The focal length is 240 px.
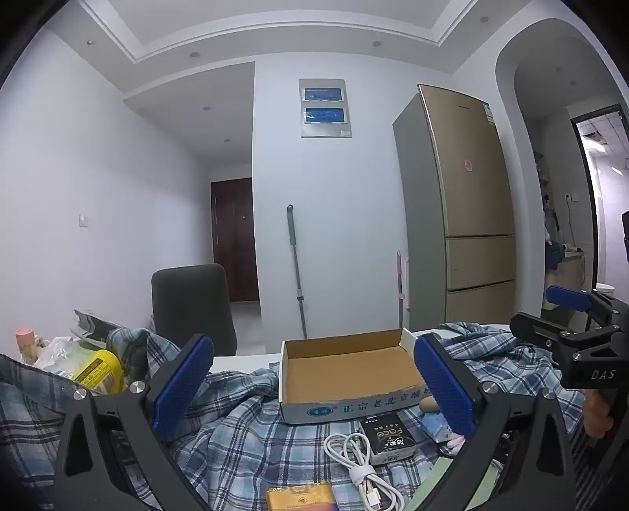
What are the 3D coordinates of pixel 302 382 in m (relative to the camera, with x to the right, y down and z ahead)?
(-0.020, 0.189, 0.360)

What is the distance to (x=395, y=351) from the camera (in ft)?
1.443

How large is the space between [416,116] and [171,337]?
5.430ft

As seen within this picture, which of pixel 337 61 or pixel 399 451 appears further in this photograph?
pixel 337 61

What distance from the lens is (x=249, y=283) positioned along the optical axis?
13.020 feet

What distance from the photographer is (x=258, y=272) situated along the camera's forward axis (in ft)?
4.745

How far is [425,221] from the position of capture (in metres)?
1.191

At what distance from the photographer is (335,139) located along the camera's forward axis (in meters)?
1.409

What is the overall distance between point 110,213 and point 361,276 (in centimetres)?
201.1

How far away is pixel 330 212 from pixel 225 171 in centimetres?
320.7

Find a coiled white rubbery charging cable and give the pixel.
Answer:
(362,460)

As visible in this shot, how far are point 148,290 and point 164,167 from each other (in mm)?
1437

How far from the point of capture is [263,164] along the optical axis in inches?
55.11

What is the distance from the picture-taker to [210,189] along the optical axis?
12.749 feet

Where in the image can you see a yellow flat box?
(301,499)

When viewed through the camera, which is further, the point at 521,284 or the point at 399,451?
the point at 521,284

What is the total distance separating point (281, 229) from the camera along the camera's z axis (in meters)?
1.439

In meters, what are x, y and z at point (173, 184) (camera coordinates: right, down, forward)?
(-1.765, -1.007, 2.534)

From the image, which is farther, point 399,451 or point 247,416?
point 247,416
